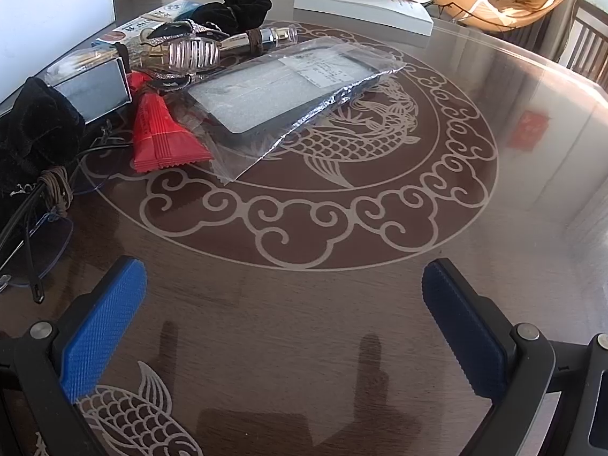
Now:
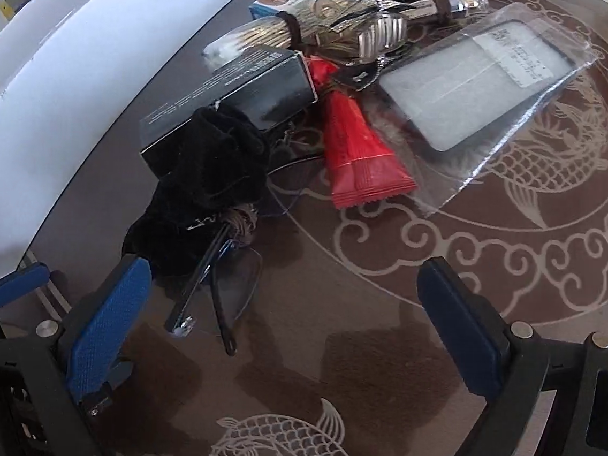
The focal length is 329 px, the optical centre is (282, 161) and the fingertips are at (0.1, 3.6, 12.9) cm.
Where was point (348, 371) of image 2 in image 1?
[162, 328]
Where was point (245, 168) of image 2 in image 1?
[59, 118]
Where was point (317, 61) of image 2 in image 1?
[136, 74]
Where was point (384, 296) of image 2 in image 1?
[188, 253]
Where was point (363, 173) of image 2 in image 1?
[162, 145]
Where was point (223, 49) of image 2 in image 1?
[63, 66]
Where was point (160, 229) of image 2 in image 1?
out of view
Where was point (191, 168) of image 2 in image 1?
[17, 127]
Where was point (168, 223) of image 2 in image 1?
out of view
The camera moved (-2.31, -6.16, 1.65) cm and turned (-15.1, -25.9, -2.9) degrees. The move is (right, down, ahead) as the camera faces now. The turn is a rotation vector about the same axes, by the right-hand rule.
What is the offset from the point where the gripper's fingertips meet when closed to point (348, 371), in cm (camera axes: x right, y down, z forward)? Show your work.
Match in image 1: (162, 328)
Lens distortion: too large to triangulate
Estimated depth ≈ 12.5 cm
Right of the camera ≈ 3.0 cm
Down from the camera ≈ 9.5 cm
Offset = (right, down, depth) - fingertips = (3.0, 9.5, 12.5) - (0.1, 3.6, 12.9) = (2.9, 5.9, -0.4) cm
Between the fingers? no
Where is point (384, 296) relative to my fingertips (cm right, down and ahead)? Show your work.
Match in image 1: (188, 253)
Lens distortion: significant, but it mostly cancels in the depth
Corrected for the turn = (188, 253) rotated by (15.1, 25.9, 2.9) degrees = (339, 161)
Parallax in y = 161 - 296 = -135 px
Pixels from centre = 161 - 161 = 0 px
Depth = (focal length * move down - pixels from centre * move ahead) / parallax = (329 * (-6.16) - 0 * 1.65) / (-135) = (-2026.64 - 0) / (-135) = -2026.64 / (-135) = 15.0 cm
Right of the camera ≈ 5.1 cm
Down from the camera ≈ 6.8 cm
Offset = (right, down, depth) - fingertips = (5.1, 6.8, 15.0) - (0.1, 3.6, 12.9) = (5.0, 3.2, 2.1) cm
Between the fingers? no
